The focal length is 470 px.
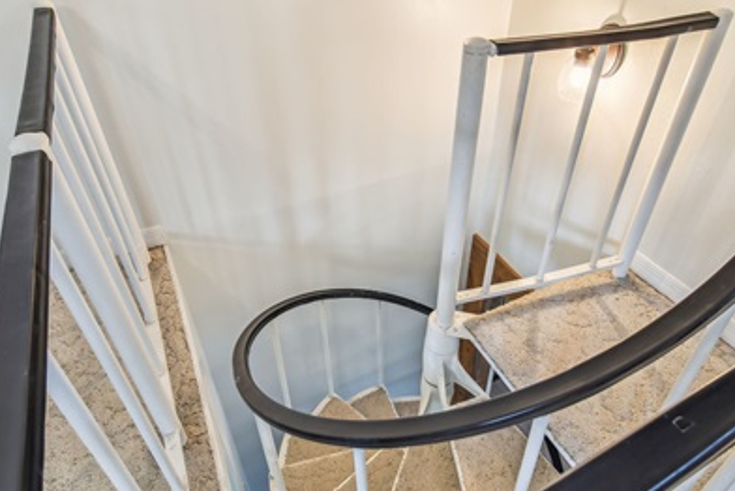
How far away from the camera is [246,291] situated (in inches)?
95.3

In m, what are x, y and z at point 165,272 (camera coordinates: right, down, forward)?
(-0.81, 0.10, 1.93)

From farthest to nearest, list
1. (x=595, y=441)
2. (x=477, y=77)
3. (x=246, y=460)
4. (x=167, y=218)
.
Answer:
1. (x=246, y=460)
2. (x=167, y=218)
3. (x=595, y=441)
4. (x=477, y=77)

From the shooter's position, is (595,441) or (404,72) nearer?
(595,441)

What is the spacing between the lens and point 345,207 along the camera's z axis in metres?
2.38

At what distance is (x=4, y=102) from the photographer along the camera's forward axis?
155cm

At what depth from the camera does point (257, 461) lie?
3.33 m

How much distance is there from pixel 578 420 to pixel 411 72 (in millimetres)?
1549

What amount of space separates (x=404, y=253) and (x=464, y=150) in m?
1.49

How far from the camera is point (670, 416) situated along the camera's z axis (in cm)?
46

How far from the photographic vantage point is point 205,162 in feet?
6.48

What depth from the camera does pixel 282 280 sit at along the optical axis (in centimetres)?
248

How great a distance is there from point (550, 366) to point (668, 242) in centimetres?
70

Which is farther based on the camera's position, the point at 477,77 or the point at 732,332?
the point at 732,332

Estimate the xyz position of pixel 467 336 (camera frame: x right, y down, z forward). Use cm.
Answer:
(38, 34, 177)

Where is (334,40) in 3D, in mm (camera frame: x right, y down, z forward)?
(-131, -845, 1879)

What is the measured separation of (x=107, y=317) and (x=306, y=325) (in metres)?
1.92

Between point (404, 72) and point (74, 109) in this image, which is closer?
point (74, 109)

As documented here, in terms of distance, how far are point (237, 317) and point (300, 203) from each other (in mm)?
707

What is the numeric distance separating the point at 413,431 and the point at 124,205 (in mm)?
1300

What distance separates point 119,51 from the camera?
1612 millimetres

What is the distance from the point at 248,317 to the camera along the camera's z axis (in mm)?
2508

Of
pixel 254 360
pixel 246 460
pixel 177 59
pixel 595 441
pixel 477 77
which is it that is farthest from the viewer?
pixel 246 460
